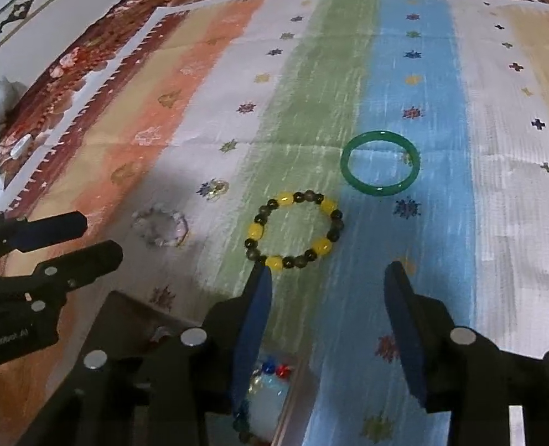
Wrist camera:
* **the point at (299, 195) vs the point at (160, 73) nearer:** The point at (299, 195)
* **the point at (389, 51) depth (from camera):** 388 millimeters
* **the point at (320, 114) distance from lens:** 356 millimeters
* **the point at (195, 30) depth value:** 562 millimeters
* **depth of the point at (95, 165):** 415 millimeters
